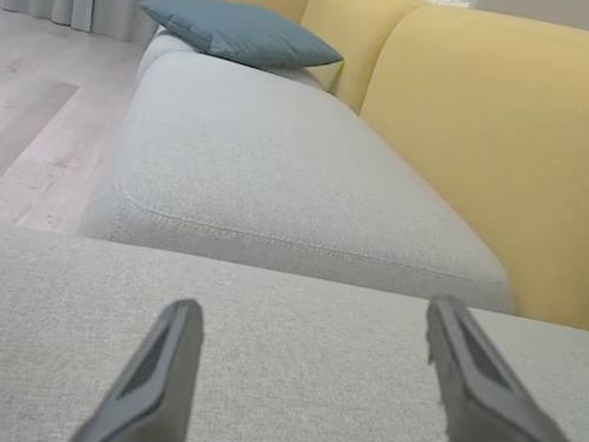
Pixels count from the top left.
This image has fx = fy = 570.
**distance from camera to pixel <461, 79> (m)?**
around 1.159 m

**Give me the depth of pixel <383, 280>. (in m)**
around 0.694 m

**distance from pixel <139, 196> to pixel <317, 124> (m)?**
around 0.553 m

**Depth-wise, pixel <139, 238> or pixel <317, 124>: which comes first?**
pixel <139, 238>

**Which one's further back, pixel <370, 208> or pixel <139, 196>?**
pixel <370, 208>

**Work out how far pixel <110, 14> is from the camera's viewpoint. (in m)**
around 3.561 m

